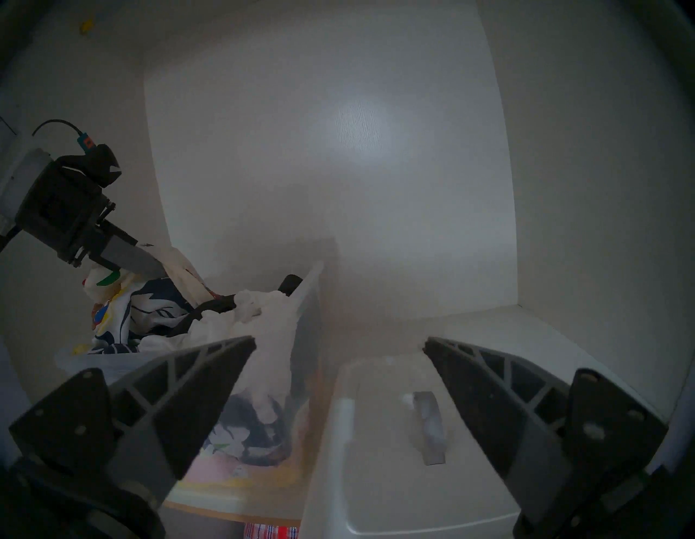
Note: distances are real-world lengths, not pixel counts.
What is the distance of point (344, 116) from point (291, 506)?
75.6 cm

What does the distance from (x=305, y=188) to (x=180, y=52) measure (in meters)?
0.549

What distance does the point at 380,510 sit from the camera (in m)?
0.243

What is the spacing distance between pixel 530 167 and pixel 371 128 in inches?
15.22

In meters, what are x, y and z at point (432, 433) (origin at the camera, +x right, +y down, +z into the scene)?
(0.111, 0.211, 0.310)

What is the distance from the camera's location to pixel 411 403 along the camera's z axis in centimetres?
40.6

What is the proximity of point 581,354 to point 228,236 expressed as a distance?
87.0cm

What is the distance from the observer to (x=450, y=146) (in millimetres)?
631

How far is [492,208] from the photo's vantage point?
2.148ft

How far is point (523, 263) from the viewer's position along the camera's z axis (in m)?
0.647

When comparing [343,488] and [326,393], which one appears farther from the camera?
[326,393]

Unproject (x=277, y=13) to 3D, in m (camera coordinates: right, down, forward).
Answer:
(-0.173, -0.664, 0.581)

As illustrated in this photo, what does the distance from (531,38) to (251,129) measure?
2.212ft

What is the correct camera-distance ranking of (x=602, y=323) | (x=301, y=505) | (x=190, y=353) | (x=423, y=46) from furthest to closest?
(x=423, y=46) > (x=602, y=323) > (x=301, y=505) > (x=190, y=353)

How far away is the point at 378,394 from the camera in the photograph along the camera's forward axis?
44.1cm

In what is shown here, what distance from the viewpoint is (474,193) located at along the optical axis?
0.651m

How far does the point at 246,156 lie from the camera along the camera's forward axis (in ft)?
2.206

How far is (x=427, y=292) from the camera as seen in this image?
2.349ft

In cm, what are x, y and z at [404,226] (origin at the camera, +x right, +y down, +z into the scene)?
(15.8, -10.3, 68.3)

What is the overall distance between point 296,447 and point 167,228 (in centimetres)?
70.7

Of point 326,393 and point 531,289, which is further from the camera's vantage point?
point 531,289

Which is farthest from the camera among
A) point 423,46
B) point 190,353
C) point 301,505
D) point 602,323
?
point 423,46

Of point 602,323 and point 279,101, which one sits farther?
point 279,101
